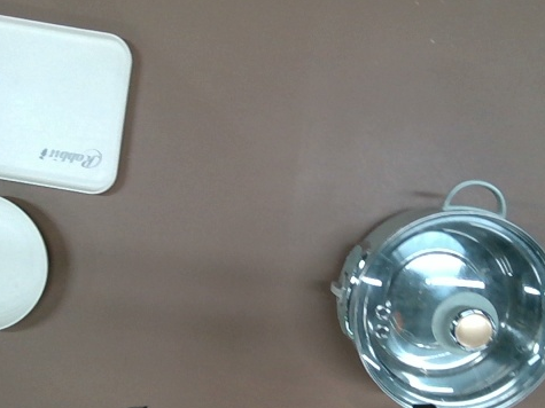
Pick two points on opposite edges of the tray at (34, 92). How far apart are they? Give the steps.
Actual size: about 22.1 cm
Edges: (14, 181), (40, 23)
Size in the image = sqrt((40 - 14)^2 + (181 - 23)^2) = 160 px
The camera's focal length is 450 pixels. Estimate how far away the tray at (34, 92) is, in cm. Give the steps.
Depth = focal length * actual size / size in the image = 450 * 22.1 / 160 = 62.2 cm
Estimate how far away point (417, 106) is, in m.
0.609
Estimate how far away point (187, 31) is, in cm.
60.8
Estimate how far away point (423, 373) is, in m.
0.559
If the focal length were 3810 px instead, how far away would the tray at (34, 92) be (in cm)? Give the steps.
Depth = focal length * actual size / size in the image = 3810 * 22.1 / 160 = 526.3 cm
